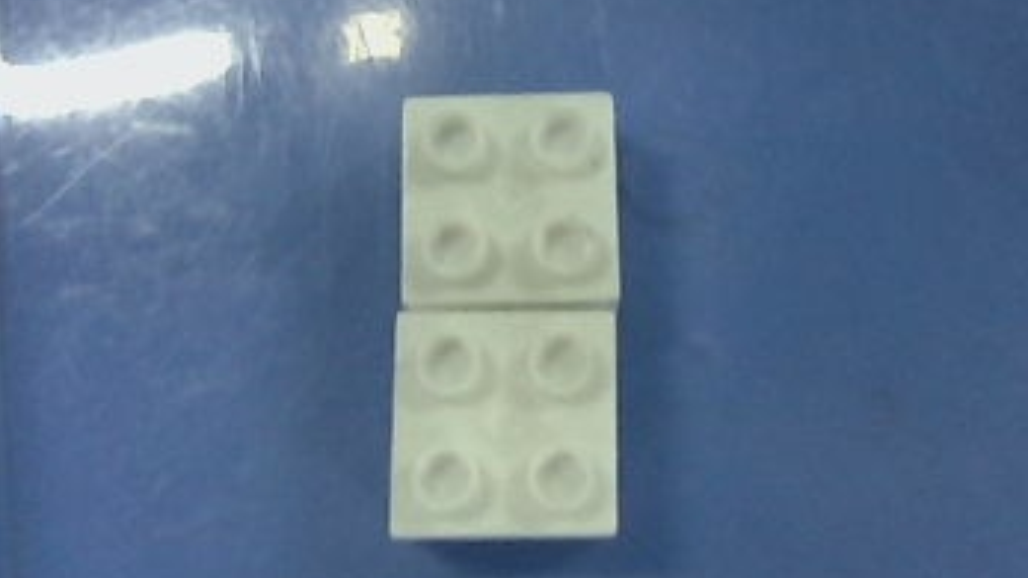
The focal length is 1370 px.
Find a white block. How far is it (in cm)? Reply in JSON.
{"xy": [502, 392], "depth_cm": 19.5}
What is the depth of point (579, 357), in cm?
19.6
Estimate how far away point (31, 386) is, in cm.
21.3
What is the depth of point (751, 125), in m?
0.227
